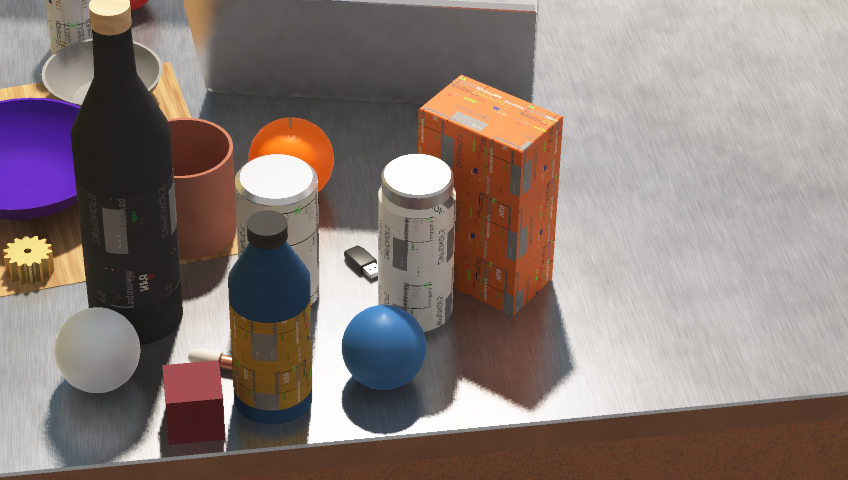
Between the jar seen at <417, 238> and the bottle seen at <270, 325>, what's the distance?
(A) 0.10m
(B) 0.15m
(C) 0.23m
B
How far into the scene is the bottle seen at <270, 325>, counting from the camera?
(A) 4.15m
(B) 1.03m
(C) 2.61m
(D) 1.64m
D
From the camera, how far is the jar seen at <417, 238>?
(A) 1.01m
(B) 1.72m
B
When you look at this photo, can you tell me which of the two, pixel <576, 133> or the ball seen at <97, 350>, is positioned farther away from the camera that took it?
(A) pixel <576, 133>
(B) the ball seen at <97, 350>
A
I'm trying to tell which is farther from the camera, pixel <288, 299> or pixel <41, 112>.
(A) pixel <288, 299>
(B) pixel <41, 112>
B
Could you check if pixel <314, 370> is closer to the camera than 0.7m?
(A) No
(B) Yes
A
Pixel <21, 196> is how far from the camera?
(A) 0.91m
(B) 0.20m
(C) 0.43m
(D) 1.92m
D
